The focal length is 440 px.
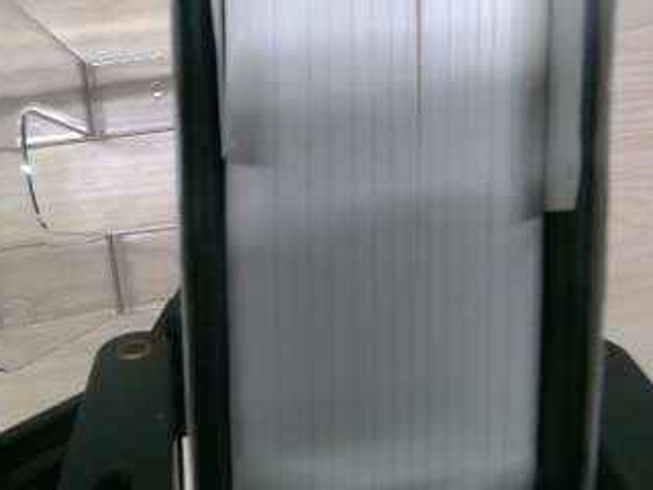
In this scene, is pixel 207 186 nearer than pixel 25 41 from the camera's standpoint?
Yes

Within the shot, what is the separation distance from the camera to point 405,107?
5.6 centimetres

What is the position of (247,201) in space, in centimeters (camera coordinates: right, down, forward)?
(-1.0, -0.6, 5.6)

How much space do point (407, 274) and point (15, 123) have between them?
0.264 metres

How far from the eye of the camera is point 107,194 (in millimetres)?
242

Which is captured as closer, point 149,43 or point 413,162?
point 413,162

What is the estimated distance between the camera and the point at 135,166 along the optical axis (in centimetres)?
24.3

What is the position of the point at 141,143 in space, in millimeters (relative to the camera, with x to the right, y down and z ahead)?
(-105, -57, 243)

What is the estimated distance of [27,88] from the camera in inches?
9.15

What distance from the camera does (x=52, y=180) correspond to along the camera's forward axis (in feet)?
0.779

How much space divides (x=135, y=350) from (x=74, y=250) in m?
0.197

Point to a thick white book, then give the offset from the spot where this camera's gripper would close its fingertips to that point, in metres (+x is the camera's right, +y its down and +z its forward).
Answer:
(382, 246), offset (0.007, -0.007, -0.056)

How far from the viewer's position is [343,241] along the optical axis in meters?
0.057

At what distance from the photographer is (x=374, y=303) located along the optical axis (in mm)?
58

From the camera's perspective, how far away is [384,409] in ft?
0.196

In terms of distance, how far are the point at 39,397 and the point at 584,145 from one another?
11.40 inches

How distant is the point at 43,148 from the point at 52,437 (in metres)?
0.221

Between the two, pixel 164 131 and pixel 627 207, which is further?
pixel 627 207
